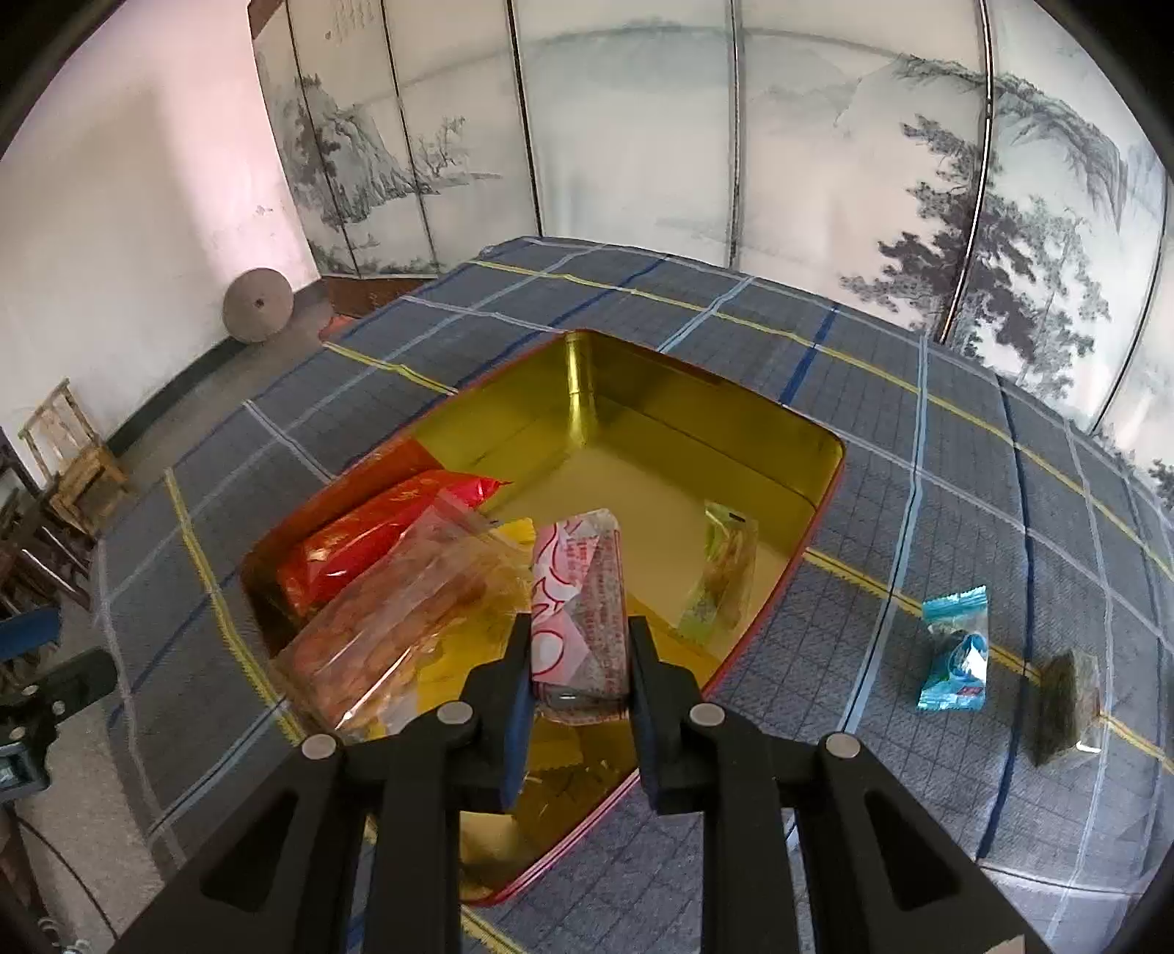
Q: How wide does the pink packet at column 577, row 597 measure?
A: About 0.9 in
